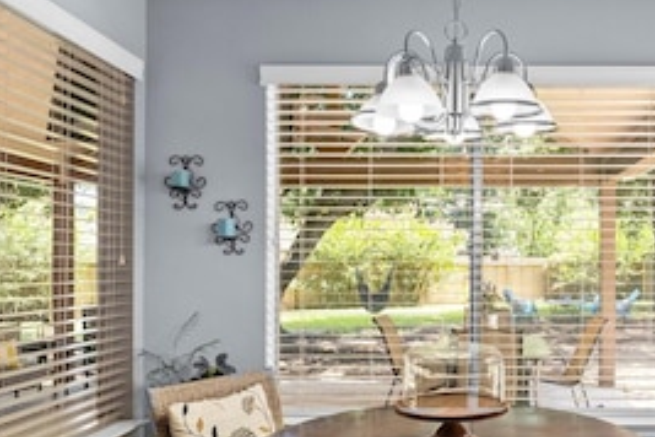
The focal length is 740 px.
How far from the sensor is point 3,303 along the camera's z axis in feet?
8.79

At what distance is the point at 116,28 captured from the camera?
3399 millimetres

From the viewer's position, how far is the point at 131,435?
3364 millimetres

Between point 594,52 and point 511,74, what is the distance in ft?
5.06

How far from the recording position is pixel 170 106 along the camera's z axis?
3.63m

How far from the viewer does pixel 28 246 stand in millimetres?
2838

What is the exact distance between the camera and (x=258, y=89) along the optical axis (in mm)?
3560

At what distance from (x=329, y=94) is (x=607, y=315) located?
1.64 meters

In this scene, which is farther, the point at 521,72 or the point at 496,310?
the point at 496,310

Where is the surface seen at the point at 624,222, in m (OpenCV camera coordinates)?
(1.38, 0.01, 3.24)

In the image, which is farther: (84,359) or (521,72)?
(84,359)

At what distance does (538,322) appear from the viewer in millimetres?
3297

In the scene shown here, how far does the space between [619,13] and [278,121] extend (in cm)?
164

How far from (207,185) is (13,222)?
96cm

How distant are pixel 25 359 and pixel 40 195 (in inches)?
22.9

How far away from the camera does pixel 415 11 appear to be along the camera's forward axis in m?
3.42

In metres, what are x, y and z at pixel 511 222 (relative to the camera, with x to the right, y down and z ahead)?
(0.86, 0.02, 3.34)

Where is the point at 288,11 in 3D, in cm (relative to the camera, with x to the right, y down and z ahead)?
(-15, -93, 355)

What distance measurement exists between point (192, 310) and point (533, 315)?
1561 mm

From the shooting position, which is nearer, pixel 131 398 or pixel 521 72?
pixel 521 72

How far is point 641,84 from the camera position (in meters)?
3.18
